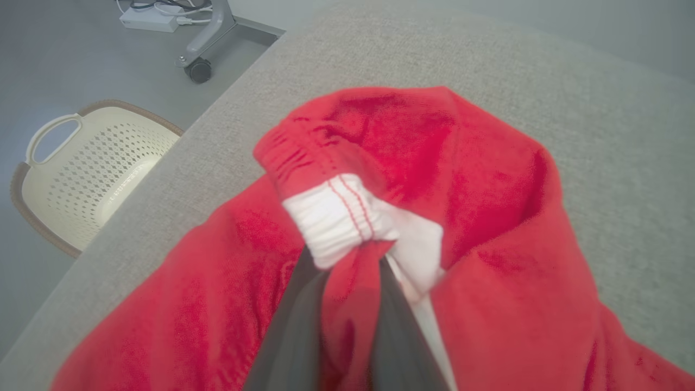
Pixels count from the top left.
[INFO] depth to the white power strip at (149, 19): 81.8 cm
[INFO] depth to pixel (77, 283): 14.0 cm
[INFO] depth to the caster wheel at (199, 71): 69.7 cm
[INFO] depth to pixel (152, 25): 82.1 cm
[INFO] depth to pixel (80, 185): 49.5 cm
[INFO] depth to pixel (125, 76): 74.7 cm
